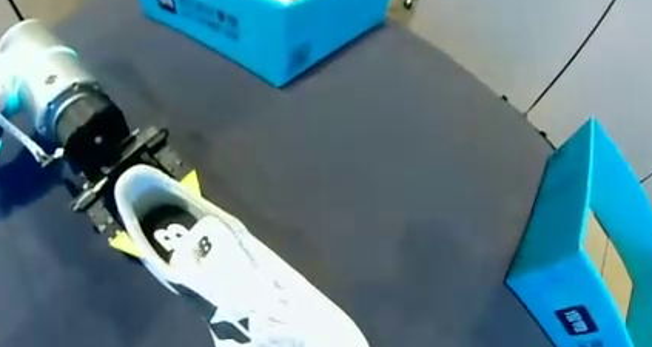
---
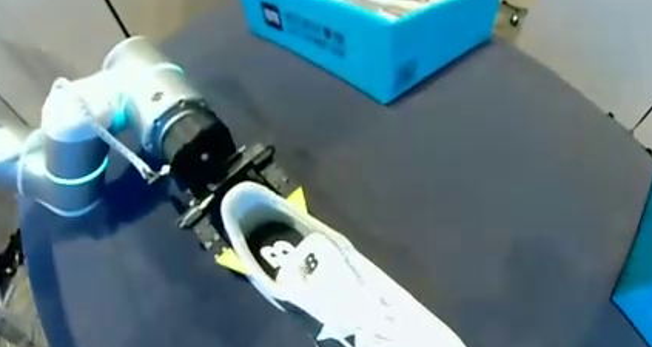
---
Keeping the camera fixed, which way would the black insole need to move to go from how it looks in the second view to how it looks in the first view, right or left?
left
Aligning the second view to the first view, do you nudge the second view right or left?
left
